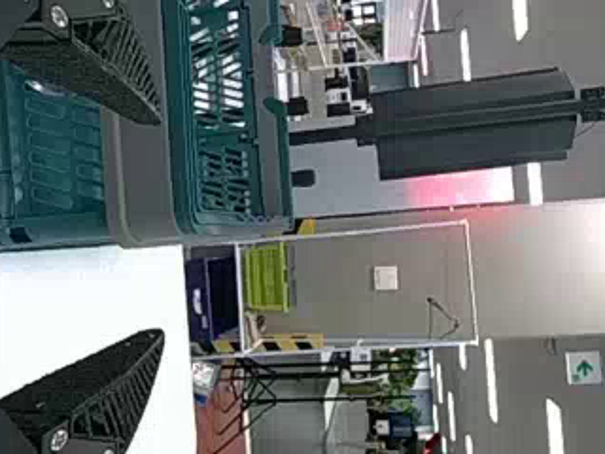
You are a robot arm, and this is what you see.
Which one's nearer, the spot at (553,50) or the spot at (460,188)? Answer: the spot at (460,188)
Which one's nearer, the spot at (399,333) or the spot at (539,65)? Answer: the spot at (399,333)
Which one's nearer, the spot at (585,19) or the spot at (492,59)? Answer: the spot at (585,19)
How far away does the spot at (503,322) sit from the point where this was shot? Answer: ~6.8 feet
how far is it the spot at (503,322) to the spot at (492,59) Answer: ~12.3 feet
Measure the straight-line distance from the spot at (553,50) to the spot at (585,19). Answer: ~1.5 feet
